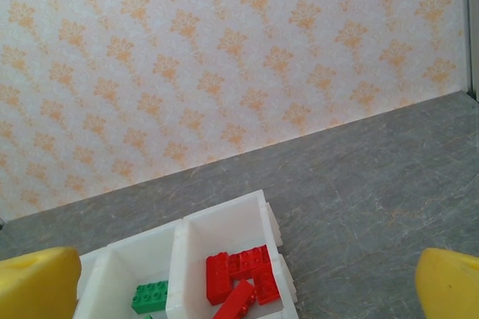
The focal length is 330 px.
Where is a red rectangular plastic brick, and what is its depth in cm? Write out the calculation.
Position in the image: (234, 308)
Edge pixels: (224, 302), (242, 316)
Apparent size = √((242 - 224)² + (316 - 302)²) = 23 px
Actual size ≈ 2.6 cm
Depth = focal length × actual size / apparent size = 330 × 2.6 / 23 = 37.3 cm
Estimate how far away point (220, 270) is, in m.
0.44
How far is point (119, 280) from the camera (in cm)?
46.4
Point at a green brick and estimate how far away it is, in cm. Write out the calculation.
Position in the image: (151, 295)
Edge pixels: (148, 284), (152, 311)
Apparent size = √((152 - 148)² + (311 - 284)²) = 27 px
Actual size ≈ 3.5 cm
Depth = focal length × actual size / apparent size = 330 × 3.5 / 27 = 42.8 cm
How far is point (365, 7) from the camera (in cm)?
59.0
